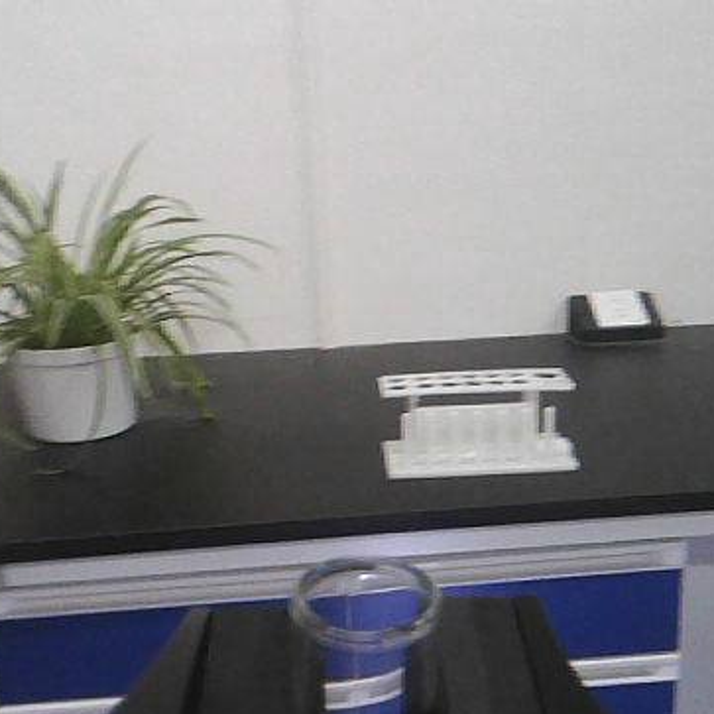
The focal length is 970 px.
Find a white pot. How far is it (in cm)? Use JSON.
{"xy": [75, 394], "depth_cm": 121.2}
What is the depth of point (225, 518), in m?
1.002
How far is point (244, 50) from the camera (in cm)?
151.3
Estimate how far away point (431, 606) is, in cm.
10.7
